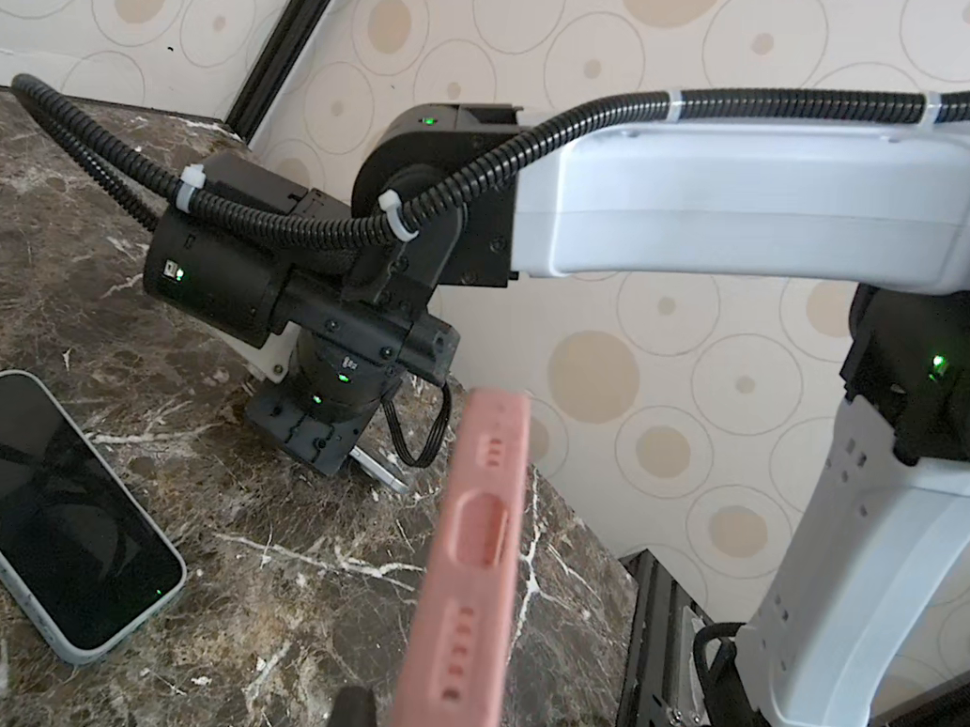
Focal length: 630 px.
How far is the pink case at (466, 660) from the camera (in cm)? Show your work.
Actual size ≈ 1.0 cm
Edges: (407, 653), (506, 665)
Size in pixels = √((506 − 407)² + (665 − 653)²) = 100 px
Depth = focal length × actual size / size in pixels = 630 × 1.0 / 100 = 6.3 cm
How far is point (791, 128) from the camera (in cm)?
23.9
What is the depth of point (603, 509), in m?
0.764
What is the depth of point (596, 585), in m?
0.619
